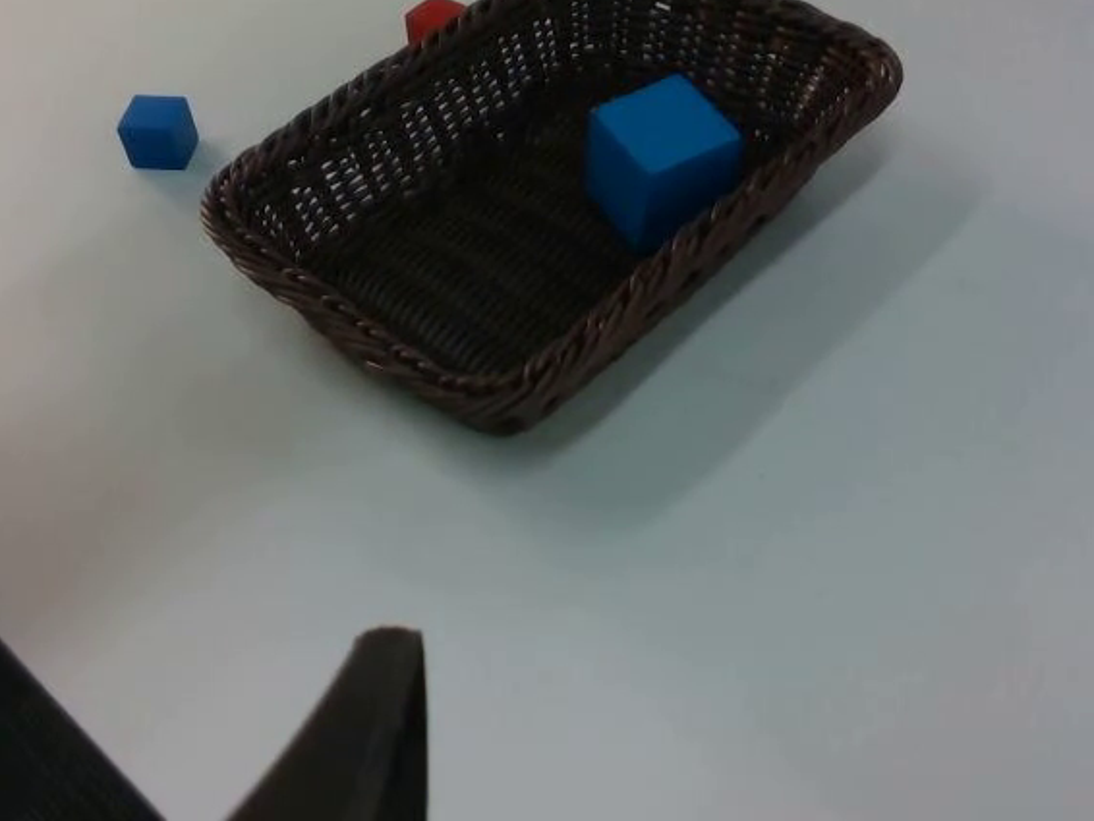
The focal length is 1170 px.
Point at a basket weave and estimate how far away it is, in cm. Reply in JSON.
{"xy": [418, 213], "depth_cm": 57.9}
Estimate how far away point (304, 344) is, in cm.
53.9
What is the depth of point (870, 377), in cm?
50.6
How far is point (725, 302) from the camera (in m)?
0.54
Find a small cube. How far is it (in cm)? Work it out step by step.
Pixel: (662, 145)
Edges: (597, 201), (714, 109)
Apparent span = sqrt((714 - 597)**2 + (201 - 109)**2) = 149 px
Physical span ~ 6.8 cm
Depth = focal length * physical span / apparent span = 1170 * 6.8 / 149 = 53.4 cm
